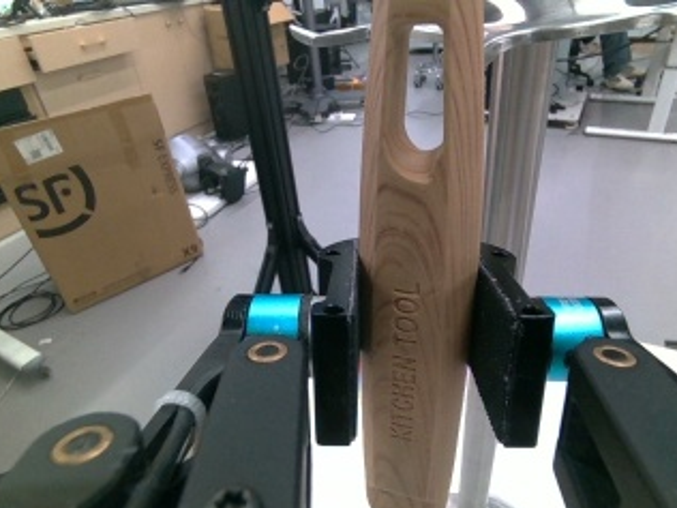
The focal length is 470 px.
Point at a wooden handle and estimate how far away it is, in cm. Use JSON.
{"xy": [420, 187], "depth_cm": 8.5}
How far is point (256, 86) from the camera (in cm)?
115.7
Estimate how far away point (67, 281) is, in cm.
158.0
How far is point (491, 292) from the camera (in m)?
0.086
